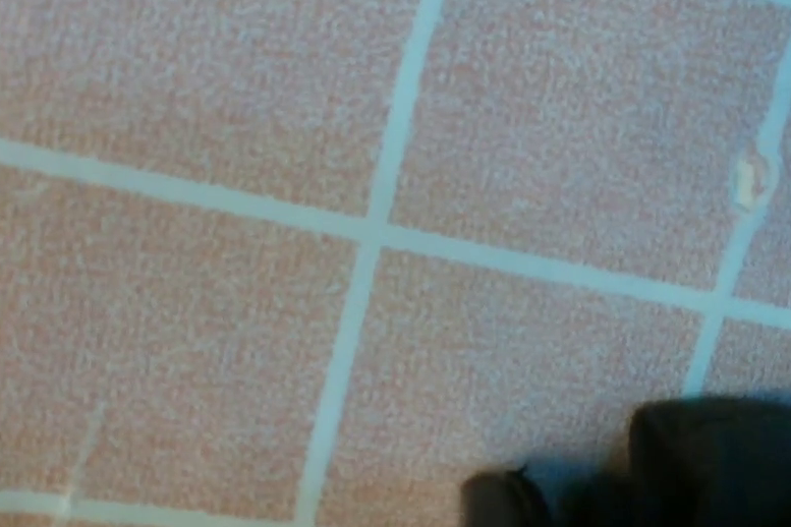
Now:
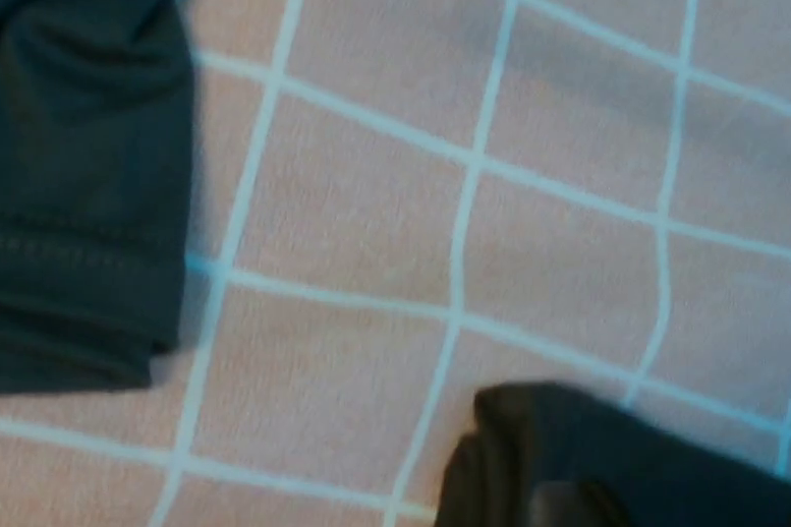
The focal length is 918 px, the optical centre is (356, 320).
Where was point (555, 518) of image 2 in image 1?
on the gripper
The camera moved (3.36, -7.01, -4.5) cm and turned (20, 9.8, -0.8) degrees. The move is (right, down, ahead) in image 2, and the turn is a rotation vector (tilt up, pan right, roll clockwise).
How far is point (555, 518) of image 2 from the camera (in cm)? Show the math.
Match in image 1: it moves with the camera, so can't triangulate
Depth ≈ 10.9 cm
